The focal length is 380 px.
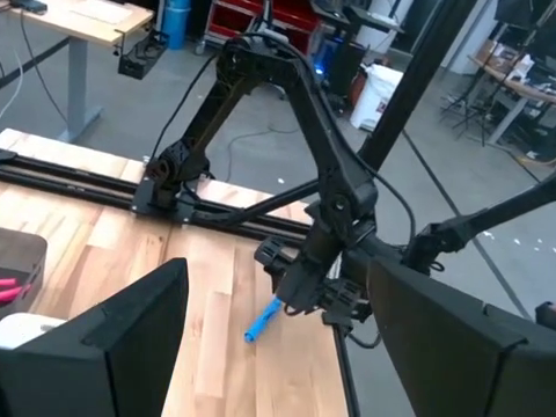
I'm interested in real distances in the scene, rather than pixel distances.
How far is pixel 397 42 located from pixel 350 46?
0.75 metres

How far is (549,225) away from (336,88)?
2559 mm

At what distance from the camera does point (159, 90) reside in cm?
332.6

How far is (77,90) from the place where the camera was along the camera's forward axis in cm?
217.8

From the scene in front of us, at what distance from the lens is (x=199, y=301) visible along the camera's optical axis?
0.65 m

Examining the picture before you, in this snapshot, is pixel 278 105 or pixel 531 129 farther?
pixel 531 129

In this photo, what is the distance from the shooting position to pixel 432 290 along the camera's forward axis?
8.5cm

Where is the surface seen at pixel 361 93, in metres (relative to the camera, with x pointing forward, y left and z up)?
(3.957, -0.855, 1.189)

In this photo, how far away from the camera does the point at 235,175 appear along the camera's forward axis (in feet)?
8.82

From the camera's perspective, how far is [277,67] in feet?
1.69

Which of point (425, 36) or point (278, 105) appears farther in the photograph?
point (278, 105)

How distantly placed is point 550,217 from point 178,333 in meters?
4.83

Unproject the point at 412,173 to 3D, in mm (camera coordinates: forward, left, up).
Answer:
(3684, -1274, 335)

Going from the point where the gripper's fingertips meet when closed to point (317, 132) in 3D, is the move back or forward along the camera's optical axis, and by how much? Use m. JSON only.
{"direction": "forward", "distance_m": 0.407}

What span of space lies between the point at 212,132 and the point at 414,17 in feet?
14.58

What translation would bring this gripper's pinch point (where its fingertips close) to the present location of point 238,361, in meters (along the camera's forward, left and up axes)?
(0.481, 0.066, -0.224)

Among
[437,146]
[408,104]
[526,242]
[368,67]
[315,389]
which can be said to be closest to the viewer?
[315,389]

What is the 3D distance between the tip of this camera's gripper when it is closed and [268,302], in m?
0.62

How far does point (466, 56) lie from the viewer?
5.49 metres

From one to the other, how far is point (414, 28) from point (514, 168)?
2.12m

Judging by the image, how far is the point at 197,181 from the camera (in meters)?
0.88

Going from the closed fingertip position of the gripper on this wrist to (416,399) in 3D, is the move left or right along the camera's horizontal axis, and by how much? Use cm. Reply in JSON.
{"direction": "right", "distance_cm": 3.0}

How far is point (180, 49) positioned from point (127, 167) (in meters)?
4.01

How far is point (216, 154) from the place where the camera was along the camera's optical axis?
9.207ft

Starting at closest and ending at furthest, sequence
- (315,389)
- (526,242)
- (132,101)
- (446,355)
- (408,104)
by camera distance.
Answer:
(446,355)
(315,389)
(408,104)
(132,101)
(526,242)

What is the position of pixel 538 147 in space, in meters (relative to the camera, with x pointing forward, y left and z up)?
(4.858, -3.184, 0.747)

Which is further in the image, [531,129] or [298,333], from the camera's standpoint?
[531,129]
